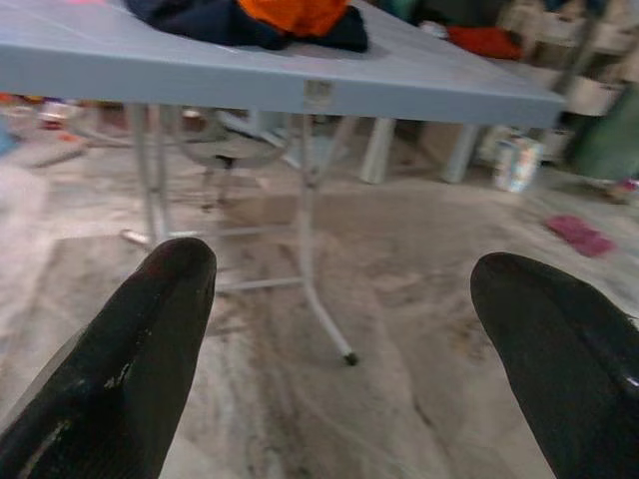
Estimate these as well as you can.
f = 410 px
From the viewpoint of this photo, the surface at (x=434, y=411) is 95.9 cm away.
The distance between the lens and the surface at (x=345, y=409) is 92.7 cm.
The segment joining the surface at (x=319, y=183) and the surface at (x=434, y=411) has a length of 60.8 cm.
